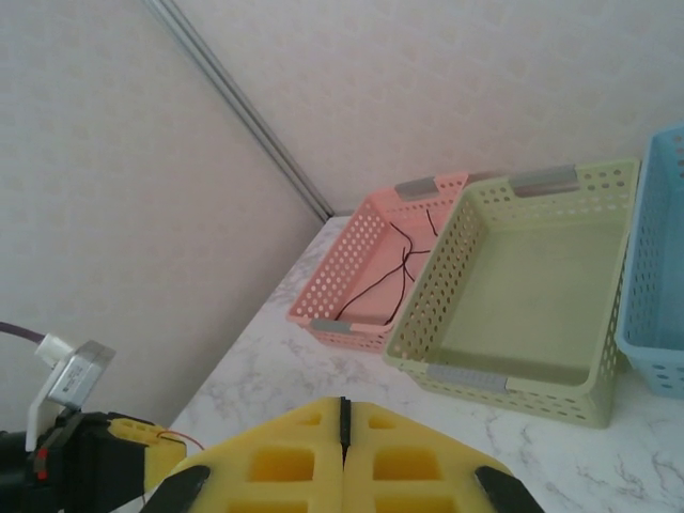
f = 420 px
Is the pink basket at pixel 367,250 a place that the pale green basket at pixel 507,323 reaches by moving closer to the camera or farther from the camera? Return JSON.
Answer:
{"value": "farther"}
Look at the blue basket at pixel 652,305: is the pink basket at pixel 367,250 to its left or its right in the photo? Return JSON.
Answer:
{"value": "left"}
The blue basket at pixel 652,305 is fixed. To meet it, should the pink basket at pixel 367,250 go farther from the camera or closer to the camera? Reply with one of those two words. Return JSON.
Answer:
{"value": "closer"}
